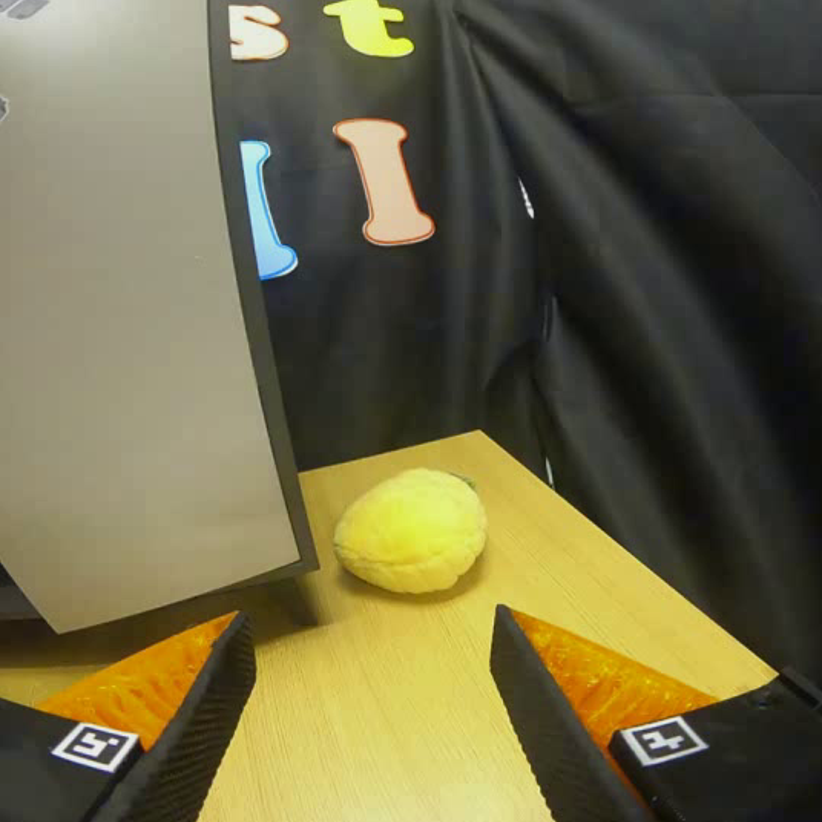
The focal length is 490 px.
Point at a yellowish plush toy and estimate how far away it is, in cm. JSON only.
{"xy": [410, 535], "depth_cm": 50.2}
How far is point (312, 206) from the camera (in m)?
0.759
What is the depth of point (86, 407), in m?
0.299
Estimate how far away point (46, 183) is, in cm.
22.5
